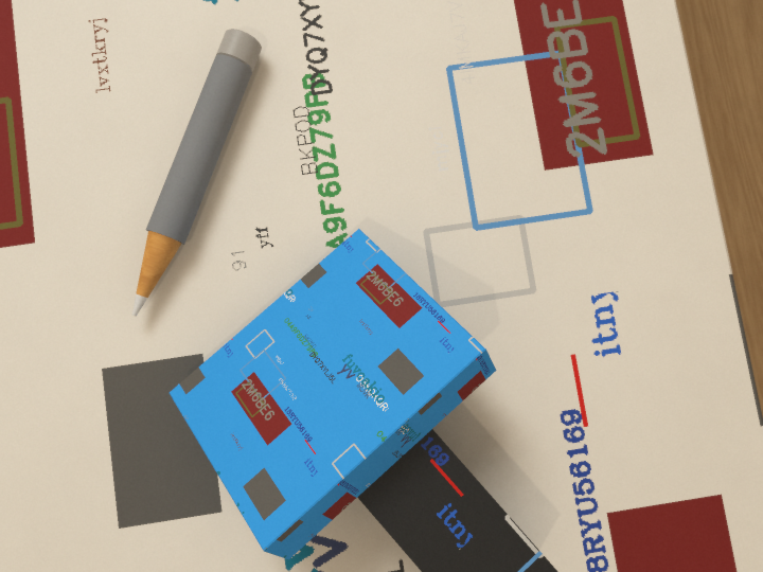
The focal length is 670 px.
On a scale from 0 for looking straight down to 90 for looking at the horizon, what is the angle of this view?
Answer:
7°
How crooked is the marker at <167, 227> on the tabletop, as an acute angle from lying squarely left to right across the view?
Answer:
71°
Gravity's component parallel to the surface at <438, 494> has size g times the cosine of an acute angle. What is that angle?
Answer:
90°
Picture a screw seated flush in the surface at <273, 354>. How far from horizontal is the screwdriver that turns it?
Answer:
59°
